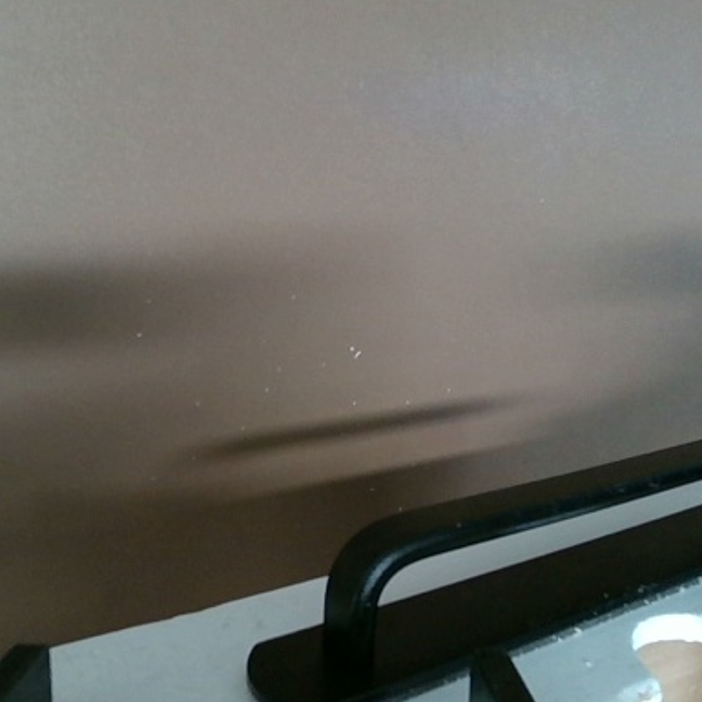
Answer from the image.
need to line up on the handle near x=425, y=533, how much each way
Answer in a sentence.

3.9 cm to the right and 2.8 cm up should do it.

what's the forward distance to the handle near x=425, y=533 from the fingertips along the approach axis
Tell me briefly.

Something like 1.1 cm.

